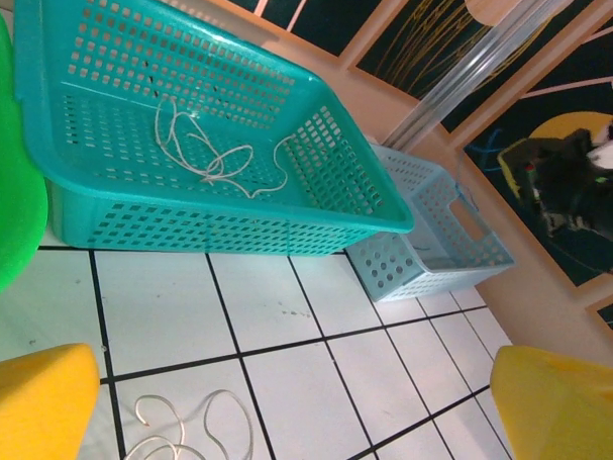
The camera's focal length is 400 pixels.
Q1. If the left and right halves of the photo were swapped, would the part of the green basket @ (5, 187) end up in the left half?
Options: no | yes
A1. no

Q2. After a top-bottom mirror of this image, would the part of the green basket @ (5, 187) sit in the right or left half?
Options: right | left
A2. left

